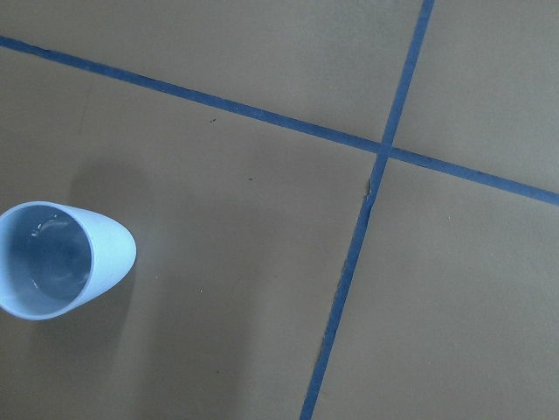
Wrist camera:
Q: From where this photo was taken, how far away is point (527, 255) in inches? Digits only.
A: 14.2
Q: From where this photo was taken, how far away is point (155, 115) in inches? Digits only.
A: 14.8
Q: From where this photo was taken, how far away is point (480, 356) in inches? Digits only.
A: 14.2
